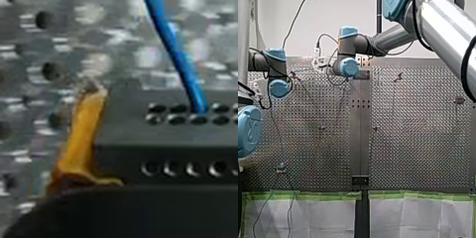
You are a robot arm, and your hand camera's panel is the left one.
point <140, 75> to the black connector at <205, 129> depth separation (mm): 157
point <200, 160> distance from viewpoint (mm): 110
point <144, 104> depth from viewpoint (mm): 120
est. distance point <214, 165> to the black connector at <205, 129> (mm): 6
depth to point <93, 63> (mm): 267
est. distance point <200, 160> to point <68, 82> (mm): 163
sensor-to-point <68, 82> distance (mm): 268
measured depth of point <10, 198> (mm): 271
